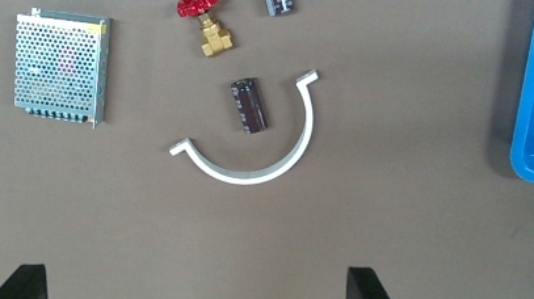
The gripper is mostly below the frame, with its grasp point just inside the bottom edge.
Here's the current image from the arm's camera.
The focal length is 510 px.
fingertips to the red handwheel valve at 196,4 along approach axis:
40.8 centimeters
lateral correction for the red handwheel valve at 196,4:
left
